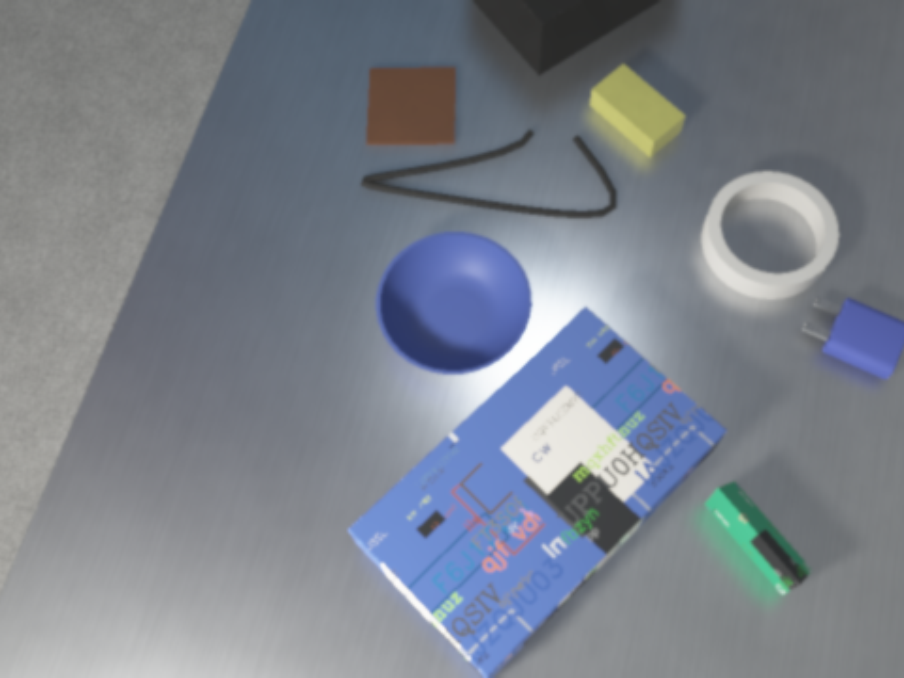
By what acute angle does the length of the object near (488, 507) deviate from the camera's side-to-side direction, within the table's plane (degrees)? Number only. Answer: 44
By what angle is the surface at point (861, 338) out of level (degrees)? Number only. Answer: 0
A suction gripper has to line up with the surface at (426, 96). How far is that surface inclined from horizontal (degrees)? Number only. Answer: 0
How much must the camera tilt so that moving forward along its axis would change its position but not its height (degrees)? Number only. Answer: 68
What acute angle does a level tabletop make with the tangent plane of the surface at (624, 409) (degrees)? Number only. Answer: 0
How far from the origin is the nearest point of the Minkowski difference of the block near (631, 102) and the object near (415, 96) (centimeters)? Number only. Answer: 10.9
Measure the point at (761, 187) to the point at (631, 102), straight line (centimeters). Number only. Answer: 12.0
